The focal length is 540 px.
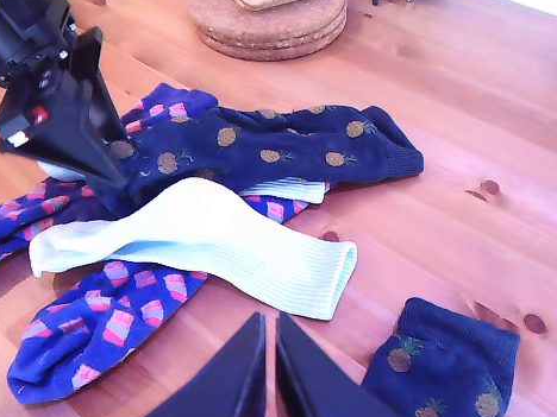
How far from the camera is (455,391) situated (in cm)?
31.9

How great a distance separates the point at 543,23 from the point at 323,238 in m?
0.42

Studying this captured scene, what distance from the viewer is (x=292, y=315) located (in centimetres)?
37.5

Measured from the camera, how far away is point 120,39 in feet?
2.04

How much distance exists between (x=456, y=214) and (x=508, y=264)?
0.186ft

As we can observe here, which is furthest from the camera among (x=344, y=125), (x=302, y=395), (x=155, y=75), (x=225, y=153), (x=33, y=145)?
(x=155, y=75)

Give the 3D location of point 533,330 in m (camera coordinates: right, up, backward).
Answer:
(0.172, -0.083, -0.369)

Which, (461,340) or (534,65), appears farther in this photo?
(534,65)

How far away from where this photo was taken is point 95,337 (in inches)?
13.03

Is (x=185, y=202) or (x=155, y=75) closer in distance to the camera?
(x=185, y=202)

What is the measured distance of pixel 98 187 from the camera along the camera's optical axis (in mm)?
374

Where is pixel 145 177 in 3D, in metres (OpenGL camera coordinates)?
(-0.093, 0.022, -0.374)

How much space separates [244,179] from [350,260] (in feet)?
0.33

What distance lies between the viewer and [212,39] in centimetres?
60.2

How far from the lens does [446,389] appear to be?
12.64 inches

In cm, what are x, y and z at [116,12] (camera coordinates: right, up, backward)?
(-20.0, 24.2, -66.5)

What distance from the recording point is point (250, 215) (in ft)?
1.34

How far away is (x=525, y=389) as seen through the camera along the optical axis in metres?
0.34

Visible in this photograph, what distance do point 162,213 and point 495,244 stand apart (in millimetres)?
253

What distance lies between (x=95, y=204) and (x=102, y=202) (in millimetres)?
39

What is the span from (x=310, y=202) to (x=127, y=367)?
18.4cm

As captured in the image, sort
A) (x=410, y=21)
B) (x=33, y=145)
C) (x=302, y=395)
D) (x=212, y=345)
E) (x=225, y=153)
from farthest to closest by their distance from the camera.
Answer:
1. (x=410, y=21)
2. (x=225, y=153)
3. (x=212, y=345)
4. (x=33, y=145)
5. (x=302, y=395)
